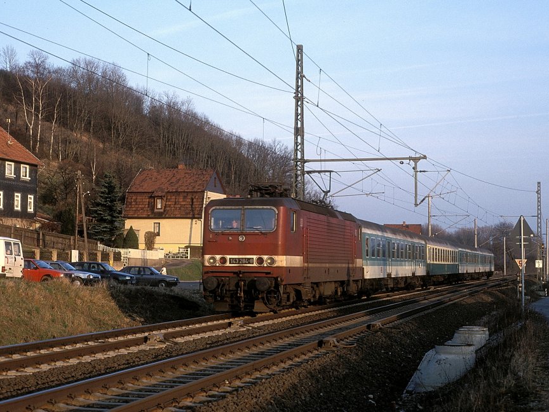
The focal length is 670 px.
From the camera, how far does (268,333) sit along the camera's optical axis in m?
15.5

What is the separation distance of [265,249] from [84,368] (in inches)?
326

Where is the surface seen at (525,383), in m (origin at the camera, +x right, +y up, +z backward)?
(3.56, -2.51, -9.45)

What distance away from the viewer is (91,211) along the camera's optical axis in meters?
66.1

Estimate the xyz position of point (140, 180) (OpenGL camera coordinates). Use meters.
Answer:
(-14.24, 2.74, -71.59)

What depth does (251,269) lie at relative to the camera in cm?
1823

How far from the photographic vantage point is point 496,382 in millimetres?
9440

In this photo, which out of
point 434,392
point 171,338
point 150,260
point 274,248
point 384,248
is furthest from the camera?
point 150,260

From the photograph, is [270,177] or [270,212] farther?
[270,177]

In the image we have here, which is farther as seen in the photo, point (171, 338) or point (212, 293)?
point (212, 293)

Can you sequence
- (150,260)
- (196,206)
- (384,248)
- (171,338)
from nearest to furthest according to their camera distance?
(171,338)
(384,248)
(150,260)
(196,206)

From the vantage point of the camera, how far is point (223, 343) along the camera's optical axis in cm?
1384

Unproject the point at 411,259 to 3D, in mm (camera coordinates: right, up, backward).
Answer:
(7440, -2883, -36304)

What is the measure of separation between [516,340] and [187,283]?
110ft

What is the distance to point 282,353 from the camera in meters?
11.8

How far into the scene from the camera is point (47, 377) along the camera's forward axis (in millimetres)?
9798

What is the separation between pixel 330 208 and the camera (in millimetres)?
23272

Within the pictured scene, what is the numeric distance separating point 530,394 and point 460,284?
44.0m

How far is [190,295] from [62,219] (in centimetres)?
4241

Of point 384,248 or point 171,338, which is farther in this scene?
point 384,248

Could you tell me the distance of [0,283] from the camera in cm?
1668

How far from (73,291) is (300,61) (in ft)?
43.6

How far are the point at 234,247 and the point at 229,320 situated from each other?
79.4 inches
